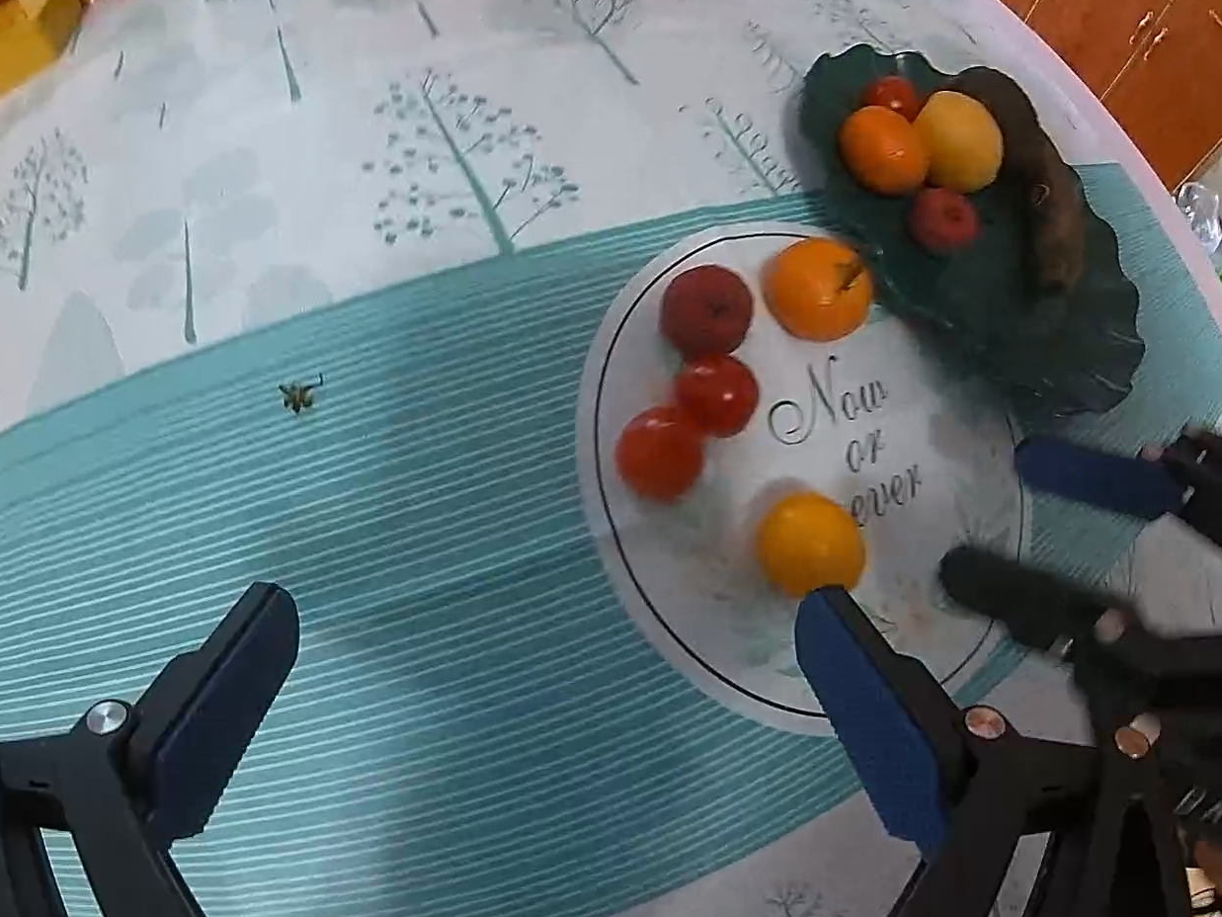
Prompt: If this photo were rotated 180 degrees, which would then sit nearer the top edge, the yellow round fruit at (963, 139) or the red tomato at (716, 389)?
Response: The red tomato

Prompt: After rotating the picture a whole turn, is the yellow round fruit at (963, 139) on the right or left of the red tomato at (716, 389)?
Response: Right

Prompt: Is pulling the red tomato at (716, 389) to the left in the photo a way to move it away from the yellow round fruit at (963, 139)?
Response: Yes

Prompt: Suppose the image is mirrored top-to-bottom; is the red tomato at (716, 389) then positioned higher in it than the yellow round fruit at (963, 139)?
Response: Yes

